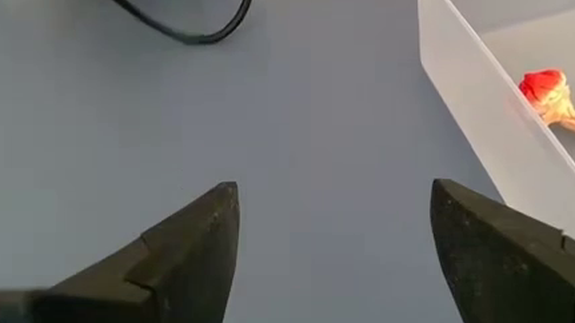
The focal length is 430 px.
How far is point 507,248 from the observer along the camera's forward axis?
7.5 centimetres

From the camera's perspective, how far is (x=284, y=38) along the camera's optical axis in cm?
28.4

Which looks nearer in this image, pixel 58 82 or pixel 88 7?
pixel 58 82

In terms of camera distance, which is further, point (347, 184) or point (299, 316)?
point (347, 184)

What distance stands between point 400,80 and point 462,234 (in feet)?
0.578

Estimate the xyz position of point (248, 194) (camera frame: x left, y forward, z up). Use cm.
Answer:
(2.0, 22.5, -1.6)

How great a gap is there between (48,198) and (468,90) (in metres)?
0.228

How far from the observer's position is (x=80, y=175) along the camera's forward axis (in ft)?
0.809

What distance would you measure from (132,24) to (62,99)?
77 mm

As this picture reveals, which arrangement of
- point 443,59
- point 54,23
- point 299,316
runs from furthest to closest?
1. point 54,23
2. point 443,59
3. point 299,316

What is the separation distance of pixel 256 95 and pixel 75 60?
0.465 ft

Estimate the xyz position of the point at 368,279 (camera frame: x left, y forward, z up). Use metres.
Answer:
(-0.036, 0.194, -0.052)

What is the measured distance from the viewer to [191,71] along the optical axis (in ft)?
0.919

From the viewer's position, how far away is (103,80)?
28.7 cm

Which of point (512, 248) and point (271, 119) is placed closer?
point (512, 248)

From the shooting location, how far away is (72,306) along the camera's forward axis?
40 mm

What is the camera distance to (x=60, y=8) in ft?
1.112

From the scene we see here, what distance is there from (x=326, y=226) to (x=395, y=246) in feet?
0.109

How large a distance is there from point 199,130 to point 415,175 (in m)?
0.123

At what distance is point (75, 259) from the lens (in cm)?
21.9

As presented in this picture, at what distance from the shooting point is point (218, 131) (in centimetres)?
25.0

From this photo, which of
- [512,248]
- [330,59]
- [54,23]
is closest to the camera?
[512,248]

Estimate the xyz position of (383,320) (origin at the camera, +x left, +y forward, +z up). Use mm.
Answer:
(-40, 184, -66)
